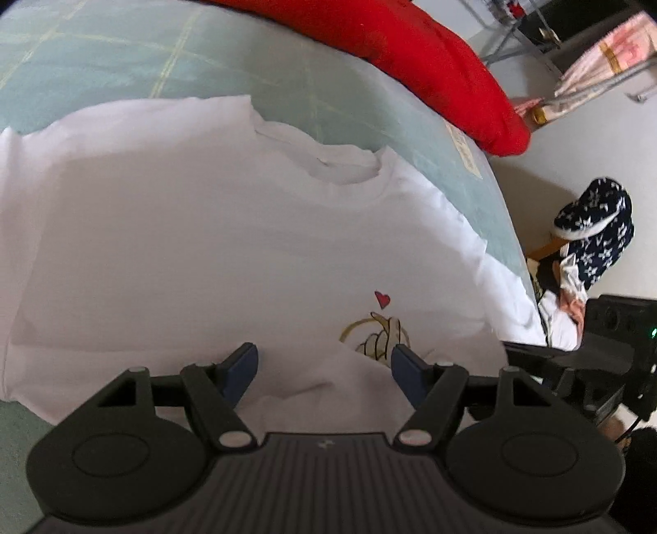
Q1. What's the distance to the pale green bed sheet near (123, 54) from the camera position? Use cm. Return JSON.
A1. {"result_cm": 17.6}

Q2. How much distance separates the camera from the spot at pixel (172, 277)? Use cm. Return JSON.
A2. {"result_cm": 15.3}

Q3. If I'm looking through this camera, how far away is the red pillow near (431, 62)? Use cm. Return JSON.
A3. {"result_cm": 45.2}

Q4. Distance of the white T-shirt near (230, 230) from the lens? Use cm. Return JSON.
A4. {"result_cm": 18.5}

